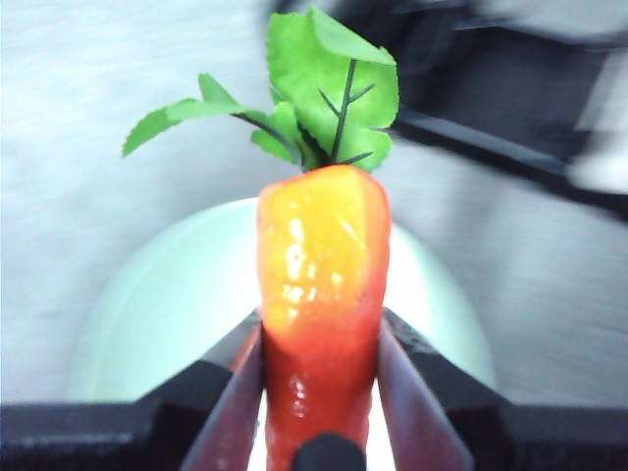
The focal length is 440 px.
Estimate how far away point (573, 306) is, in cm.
23.2
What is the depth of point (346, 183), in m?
0.108
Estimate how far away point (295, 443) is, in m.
0.110
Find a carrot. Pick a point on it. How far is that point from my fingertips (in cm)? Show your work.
Where the fingertips would meet: at (321, 319), depth ≈ 13.4 cm
Carrot: at (324, 220), depth ≈ 10.4 cm
Forward = object depth − fingertip depth = 10.4 − 13.4 = -3.0 cm
Right of the fingertips ≈ 0.1 cm
Down from the fingertips ≈ -2.9 cm
Straight-line distance = √(forward² + right² + down²) = √((-3.0)² + 0.1² + (-2.9)²) = 4.2 cm
